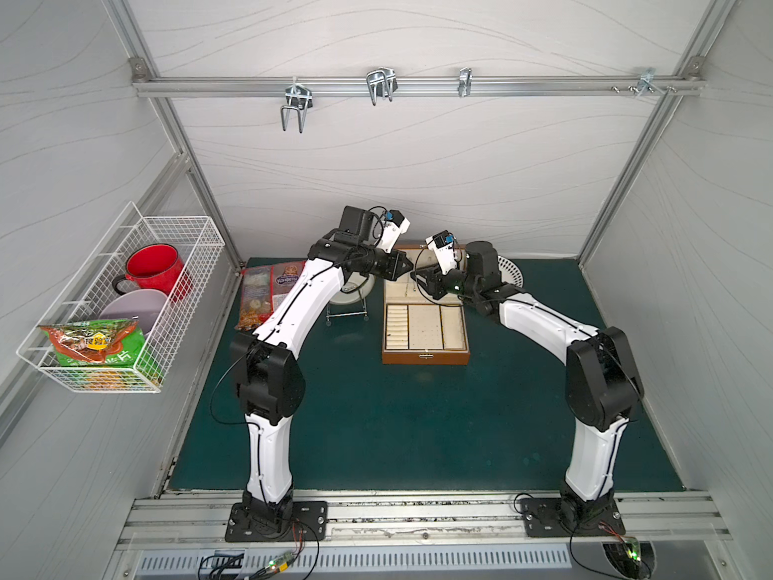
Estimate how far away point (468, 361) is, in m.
0.964
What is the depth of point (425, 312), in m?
1.028
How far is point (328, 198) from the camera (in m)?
1.077
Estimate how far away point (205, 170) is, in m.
1.008
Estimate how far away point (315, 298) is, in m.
0.585
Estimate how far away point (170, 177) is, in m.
0.868
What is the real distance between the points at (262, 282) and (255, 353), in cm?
61.5
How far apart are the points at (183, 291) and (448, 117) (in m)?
0.716
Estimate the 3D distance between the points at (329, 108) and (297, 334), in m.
0.614
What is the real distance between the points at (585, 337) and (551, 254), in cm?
80.1
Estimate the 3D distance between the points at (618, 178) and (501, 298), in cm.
64.4
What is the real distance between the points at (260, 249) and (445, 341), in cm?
68.8
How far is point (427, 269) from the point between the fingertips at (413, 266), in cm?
4.7
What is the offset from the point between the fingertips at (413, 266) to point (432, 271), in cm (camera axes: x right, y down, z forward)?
4.1, 1.3, -4.1
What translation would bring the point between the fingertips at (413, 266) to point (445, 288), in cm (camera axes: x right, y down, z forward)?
7.1, 5.1, -3.9
